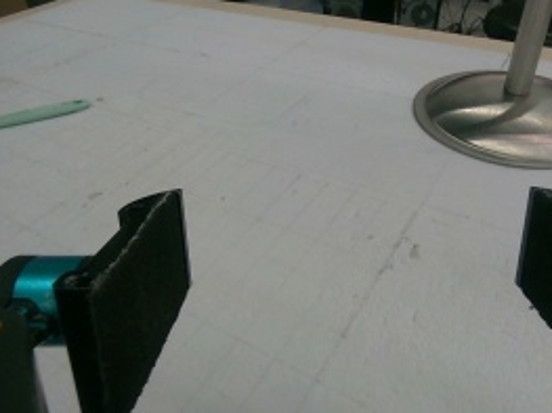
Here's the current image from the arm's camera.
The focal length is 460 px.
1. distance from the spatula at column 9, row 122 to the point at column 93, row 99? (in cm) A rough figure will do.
7 cm
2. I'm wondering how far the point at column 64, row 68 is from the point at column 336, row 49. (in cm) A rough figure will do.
28 cm
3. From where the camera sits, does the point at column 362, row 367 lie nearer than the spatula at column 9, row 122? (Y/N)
Y
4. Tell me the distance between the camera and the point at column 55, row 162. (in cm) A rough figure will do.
33 cm
